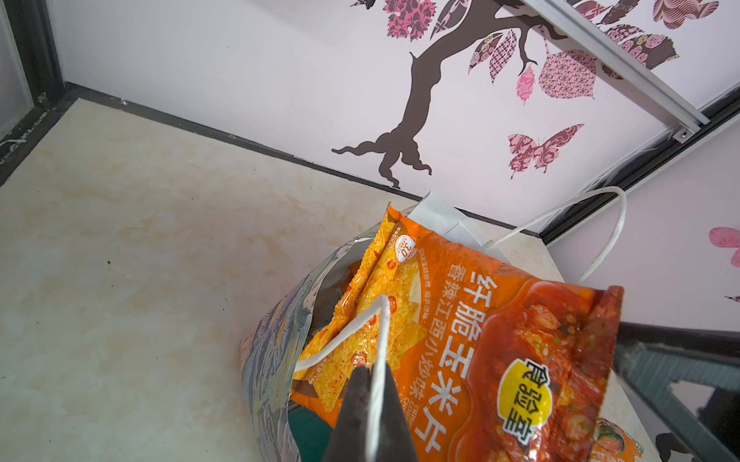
range to the spot at (716, 84):
631 millimetres.
the spot at (351, 181) observed depth:
650 millimetres.
spatial distance the spot at (351, 181) to the spot at (713, 445):
584 millimetres.
the spot at (307, 234) range from camera:
517 millimetres.
the spot at (110, 459) vs the spot at (637, 343) nearer:
The spot at (637, 343).
the spot at (713, 445) compared to the spot at (10, 224), nearer:
The spot at (713, 445).
